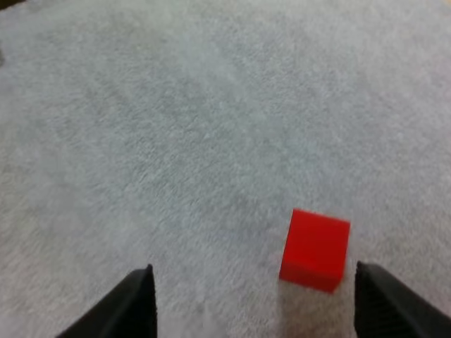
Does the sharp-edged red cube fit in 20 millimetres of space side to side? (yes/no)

No

